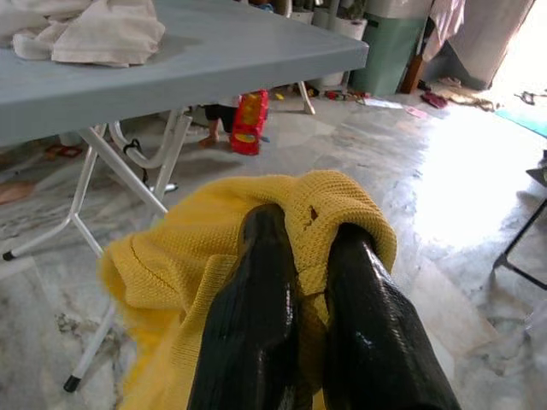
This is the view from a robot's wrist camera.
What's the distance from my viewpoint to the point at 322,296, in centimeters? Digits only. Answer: 7
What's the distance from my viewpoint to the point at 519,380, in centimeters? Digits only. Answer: 96
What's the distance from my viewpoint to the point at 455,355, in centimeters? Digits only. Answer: 99
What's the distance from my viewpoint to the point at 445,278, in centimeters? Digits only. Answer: 123
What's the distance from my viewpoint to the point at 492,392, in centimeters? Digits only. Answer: 92
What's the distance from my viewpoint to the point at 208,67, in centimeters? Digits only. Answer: 49
